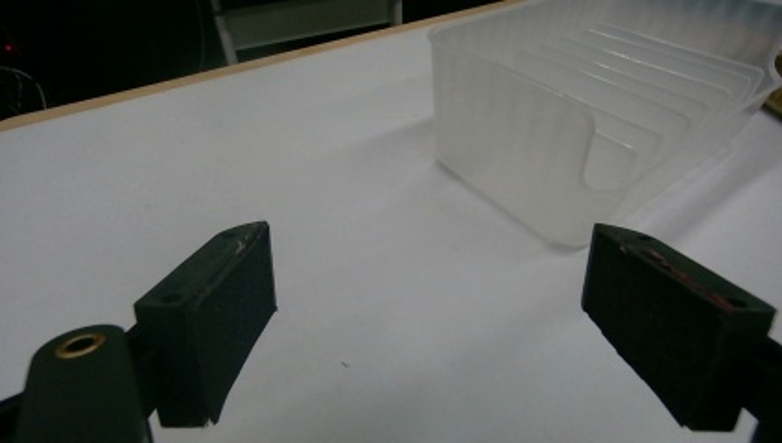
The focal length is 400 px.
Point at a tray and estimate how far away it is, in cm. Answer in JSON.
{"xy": [589, 119], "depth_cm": 18.0}
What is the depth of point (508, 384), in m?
0.180
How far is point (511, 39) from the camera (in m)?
0.290
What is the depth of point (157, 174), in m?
0.299
